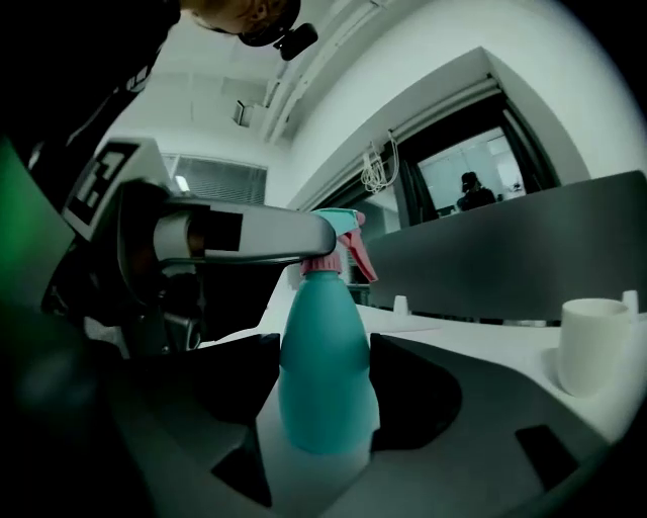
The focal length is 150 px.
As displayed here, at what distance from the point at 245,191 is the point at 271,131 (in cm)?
92.7

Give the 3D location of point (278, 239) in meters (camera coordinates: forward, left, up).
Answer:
(0.076, 0.024, 0.011)

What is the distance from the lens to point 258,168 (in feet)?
5.575

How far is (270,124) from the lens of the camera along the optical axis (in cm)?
149.0

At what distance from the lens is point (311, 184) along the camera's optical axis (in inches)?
53.38

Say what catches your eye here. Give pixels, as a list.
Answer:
- cup (592, 344)

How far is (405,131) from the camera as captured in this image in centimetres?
67.5

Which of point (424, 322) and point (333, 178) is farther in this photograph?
point (333, 178)

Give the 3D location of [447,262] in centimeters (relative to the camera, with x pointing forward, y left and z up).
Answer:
(29.8, -28.1, -0.6)

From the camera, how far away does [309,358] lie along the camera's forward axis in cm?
7.1

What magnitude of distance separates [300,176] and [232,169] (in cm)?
91.1

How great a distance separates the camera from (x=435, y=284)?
324 mm

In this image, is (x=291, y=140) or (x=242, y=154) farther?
(x=291, y=140)

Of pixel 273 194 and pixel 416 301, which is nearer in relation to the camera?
pixel 416 301

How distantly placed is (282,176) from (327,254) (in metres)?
2.139

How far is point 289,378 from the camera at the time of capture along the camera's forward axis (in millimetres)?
72

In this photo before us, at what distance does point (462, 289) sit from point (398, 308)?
0.182m

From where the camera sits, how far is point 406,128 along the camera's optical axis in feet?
2.171
